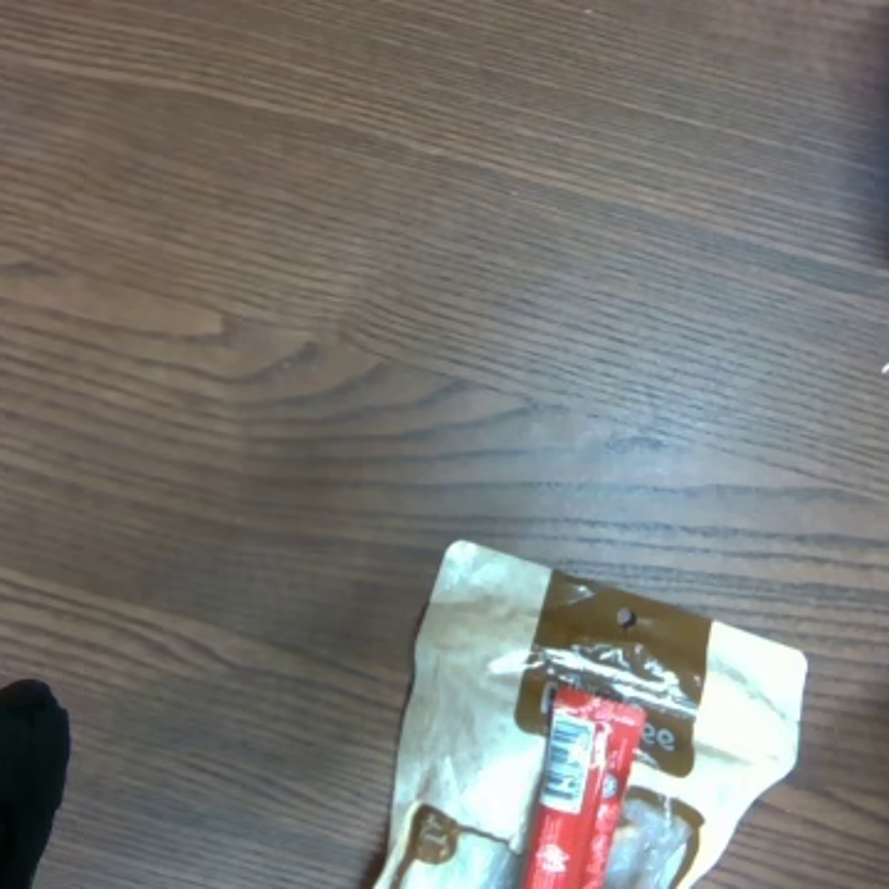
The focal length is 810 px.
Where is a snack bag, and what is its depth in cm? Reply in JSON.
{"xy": [546, 650], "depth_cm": 31.3}
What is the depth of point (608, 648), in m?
0.315
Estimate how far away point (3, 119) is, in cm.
33.4
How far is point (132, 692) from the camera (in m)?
0.326
